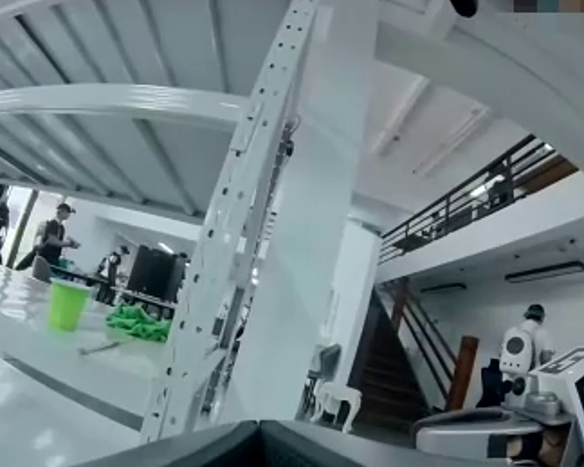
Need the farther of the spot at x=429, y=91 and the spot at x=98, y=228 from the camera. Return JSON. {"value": "spot at x=98, y=228"}
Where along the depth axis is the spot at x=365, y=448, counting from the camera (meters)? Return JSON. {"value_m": 0.07}
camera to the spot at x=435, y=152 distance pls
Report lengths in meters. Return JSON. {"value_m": 4.36}
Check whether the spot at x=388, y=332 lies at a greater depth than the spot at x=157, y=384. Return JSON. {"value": true}
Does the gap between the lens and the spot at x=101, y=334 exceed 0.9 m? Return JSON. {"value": false}
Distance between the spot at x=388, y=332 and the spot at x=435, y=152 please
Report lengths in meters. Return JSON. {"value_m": 2.98}
